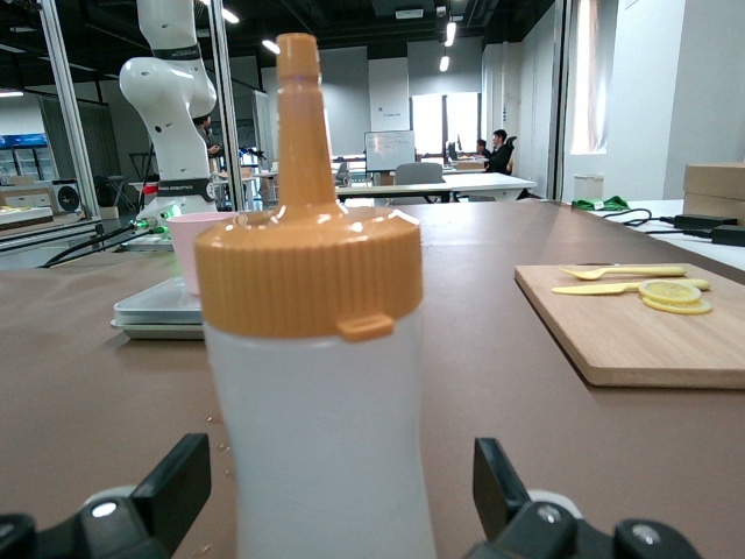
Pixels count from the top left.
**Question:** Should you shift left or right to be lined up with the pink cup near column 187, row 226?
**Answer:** left

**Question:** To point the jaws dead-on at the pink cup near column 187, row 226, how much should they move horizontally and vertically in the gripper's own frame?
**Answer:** left 177 millimetres, up 81 millimetres

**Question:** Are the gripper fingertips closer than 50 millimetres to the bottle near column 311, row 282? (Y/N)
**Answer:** N

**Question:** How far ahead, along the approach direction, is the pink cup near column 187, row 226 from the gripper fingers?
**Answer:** ~307 millimetres

